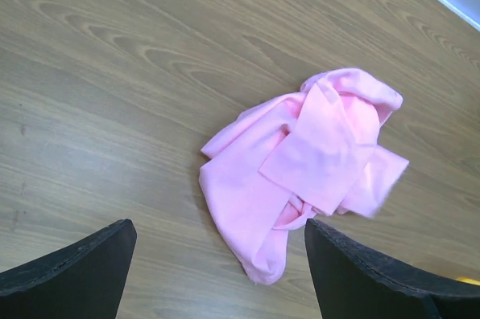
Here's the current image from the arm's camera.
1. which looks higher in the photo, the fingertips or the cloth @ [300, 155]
the cloth @ [300, 155]
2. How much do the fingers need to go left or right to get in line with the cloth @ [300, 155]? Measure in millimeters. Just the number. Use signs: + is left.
-88
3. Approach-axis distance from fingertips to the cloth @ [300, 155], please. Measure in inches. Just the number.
7.5
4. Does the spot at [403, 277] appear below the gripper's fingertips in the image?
yes
